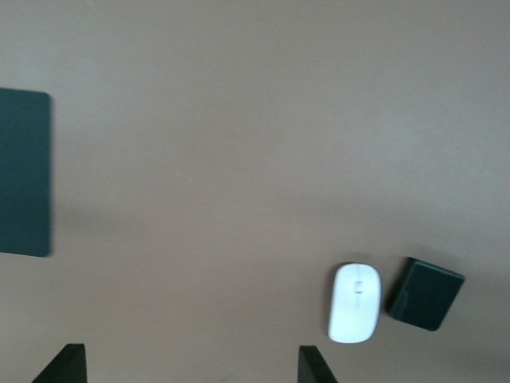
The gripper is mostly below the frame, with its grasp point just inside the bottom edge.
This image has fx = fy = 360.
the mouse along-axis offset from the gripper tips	29.1 cm
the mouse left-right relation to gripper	right
